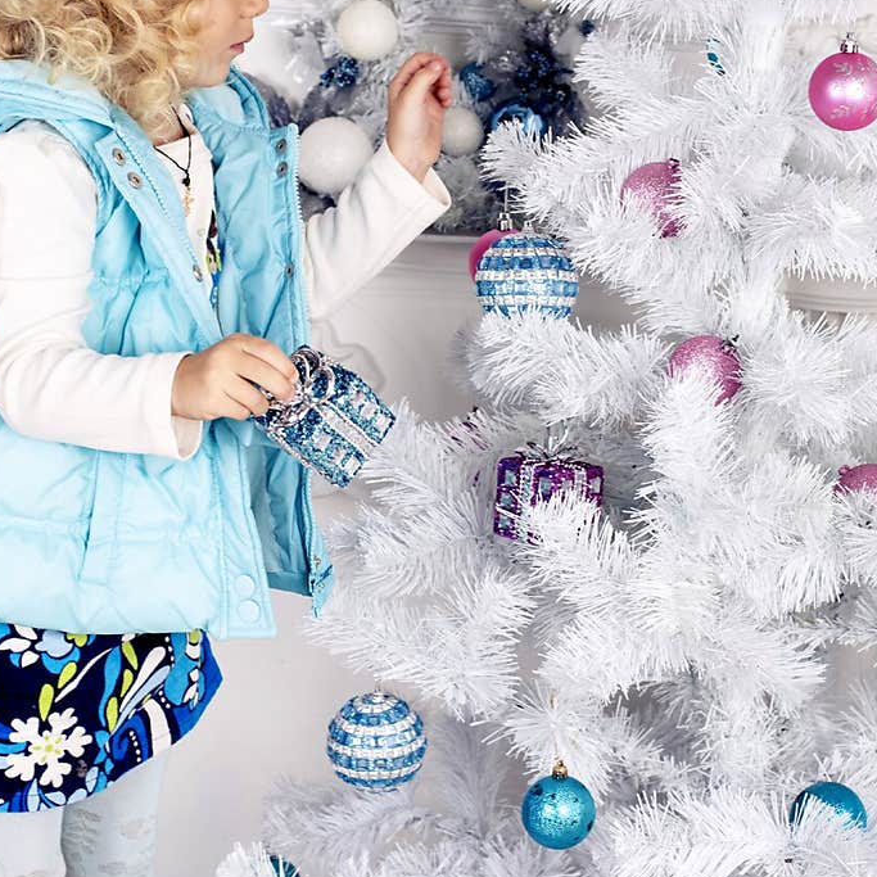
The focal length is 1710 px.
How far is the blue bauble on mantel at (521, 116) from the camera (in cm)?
168.2
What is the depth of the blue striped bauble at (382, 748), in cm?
151.1
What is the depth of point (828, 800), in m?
1.37
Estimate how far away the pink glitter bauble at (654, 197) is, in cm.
137.7
